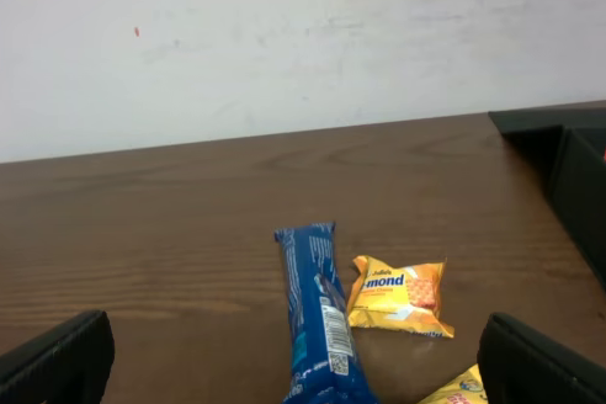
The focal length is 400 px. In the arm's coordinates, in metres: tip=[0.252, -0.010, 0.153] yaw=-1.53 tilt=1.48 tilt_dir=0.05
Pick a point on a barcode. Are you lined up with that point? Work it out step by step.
Barcode: pixel (336, 336)
Where the gripper would land if lowered straight down: below the image
Offset right in the image ≈ 0.016 m
Offset up in the image ≈ 0.096 m
Image right, in the arm's axes = (cos(yaw), sin(yaw)) = (cos(-1.53), sin(-1.53)) = (0.041, -0.999)
Image up, in the arm's axes = (-sin(yaw), cos(yaw)) = (0.999, 0.041)
Move = offset right · image right + offset up · image up = 0.016 · (0.041, -0.999) + 0.096 · (0.999, 0.041) = (0.097, -0.012) m
New position = tip + move = (0.252, -0.010) + (0.097, -0.012) = (0.349, -0.022) m
Distance to move = √(0.097² + (-0.012)²) = 0.098 m
Lined up (within 0.02 m)? 0.098 ≥ 0.02, so no
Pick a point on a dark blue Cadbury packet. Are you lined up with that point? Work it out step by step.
Dark blue Cadbury packet: pixel (329, 381)
Where the gripper would land if lowered straight down: below the image
Offset right in the image ≈ 0.009 m
Offset up in the image ≈ 0.072 m
Image right, in the arm's axes = (cos(yaw), sin(yaw)) = (cos(-1.53), sin(-1.53)) = (0.041, -0.999)
Image up, in the arm's axes = (-sin(yaw), cos(yaw)) = (0.999, 0.041)
Move = offset right · image right + offset up · image up = 0.009 · (0.041, -0.999) + 0.072 · (0.999, 0.041) = (0.072, -0.006) m
New position = tip + move = (0.252, -0.010) + (0.072, -0.006) = (0.324, -0.016) m
Distance to move = √(0.072² + (-0.006)²) = 0.072 m
Lined up (within 0.02 m)? 0.072 ≥ 0.02, so no
